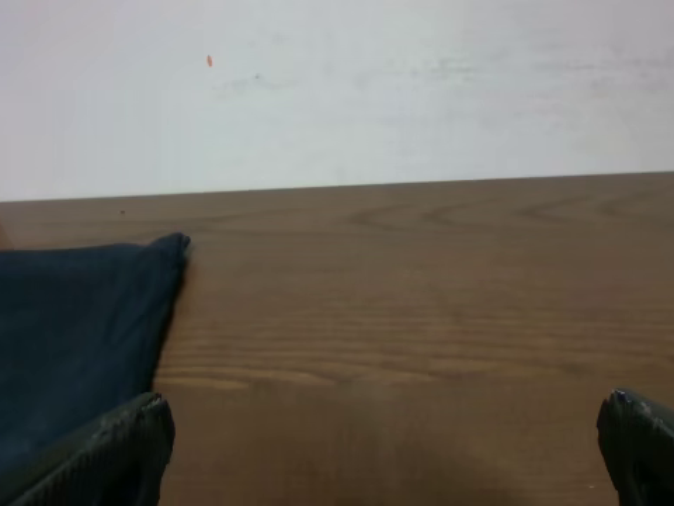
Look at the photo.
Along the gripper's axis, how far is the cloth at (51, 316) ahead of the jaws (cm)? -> 24.0 cm
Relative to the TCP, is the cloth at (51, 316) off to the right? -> No
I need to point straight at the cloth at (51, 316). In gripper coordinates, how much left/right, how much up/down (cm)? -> Left: 27.7 cm; down: 13.8 cm
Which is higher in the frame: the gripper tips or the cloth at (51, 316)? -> The cloth at (51, 316)
